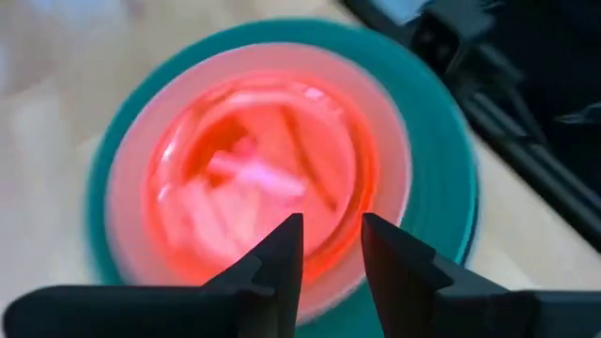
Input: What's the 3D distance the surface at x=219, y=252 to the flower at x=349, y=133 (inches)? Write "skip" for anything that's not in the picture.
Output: skip
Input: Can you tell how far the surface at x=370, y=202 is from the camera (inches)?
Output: 7.1 inches
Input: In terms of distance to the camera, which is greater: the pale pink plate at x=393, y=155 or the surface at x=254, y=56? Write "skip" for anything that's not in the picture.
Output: the surface at x=254, y=56
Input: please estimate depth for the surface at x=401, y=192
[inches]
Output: 6.7 inches
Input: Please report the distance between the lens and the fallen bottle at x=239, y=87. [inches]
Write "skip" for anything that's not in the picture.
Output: skip
